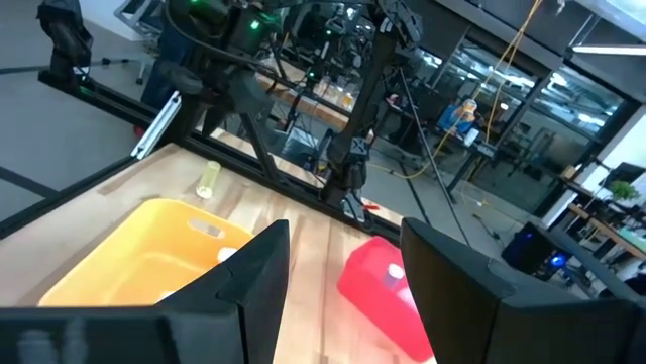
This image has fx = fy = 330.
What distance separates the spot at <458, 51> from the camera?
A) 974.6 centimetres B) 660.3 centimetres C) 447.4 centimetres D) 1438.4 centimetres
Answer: C
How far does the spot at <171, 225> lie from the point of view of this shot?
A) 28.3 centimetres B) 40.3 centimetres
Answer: B
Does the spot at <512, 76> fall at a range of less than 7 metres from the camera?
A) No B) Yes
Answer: B
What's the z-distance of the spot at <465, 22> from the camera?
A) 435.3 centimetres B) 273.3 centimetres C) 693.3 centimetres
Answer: A
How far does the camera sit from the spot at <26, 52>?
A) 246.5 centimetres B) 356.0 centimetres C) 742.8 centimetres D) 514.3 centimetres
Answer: A
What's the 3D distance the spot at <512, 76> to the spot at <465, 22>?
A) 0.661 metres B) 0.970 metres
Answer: B
